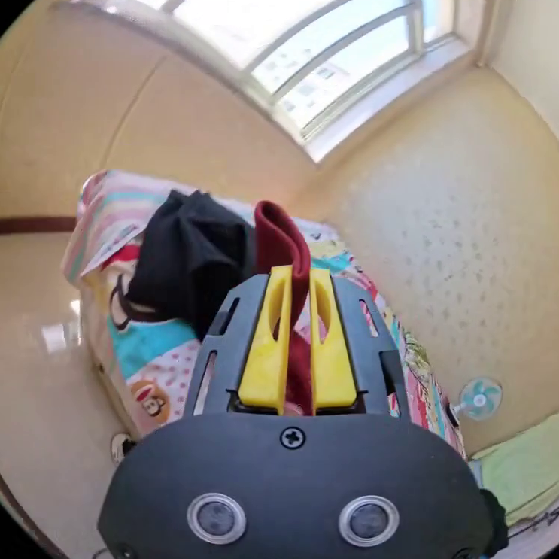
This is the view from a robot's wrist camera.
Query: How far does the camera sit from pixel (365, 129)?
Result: 1.37 metres
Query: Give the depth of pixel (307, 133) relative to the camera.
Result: 1.46 metres
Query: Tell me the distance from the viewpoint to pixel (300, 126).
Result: 1.44 metres
